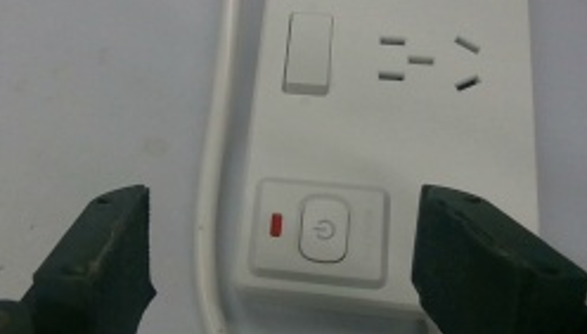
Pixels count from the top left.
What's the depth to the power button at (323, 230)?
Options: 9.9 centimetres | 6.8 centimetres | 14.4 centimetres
14.4 centimetres
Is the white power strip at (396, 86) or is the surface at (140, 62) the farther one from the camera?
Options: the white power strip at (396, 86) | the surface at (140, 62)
the surface at (140, 62)
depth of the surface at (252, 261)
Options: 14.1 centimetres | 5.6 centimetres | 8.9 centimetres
14.1 centimetres
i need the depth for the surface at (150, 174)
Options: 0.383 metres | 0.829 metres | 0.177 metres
0.177 metres
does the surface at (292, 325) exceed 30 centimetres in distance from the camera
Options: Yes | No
No
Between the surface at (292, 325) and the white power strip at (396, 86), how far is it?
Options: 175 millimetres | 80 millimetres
80 millimetres
